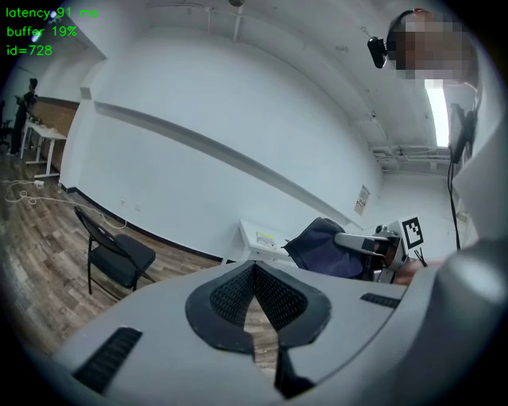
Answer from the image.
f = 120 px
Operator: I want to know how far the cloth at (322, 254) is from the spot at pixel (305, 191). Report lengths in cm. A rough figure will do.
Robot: 151 cm
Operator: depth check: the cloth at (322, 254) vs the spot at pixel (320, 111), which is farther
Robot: the spot at pixel (320, 111)
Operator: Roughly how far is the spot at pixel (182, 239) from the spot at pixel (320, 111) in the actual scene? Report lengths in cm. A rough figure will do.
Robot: 268 cm
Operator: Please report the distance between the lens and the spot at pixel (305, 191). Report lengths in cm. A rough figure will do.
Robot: 157 cm
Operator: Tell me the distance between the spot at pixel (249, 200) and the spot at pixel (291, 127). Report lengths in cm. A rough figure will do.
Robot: 110 cm
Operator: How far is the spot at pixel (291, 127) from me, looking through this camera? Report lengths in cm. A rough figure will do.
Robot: 134 cm
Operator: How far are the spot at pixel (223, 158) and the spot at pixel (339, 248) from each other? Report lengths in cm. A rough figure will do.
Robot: 142 cm
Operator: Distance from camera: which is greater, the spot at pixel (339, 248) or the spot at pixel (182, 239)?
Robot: the spot at pixel (182, 239)
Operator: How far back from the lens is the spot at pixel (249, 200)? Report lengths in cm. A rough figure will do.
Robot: 155 cm
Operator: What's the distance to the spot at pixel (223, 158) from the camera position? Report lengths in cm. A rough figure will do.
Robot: 136 cm
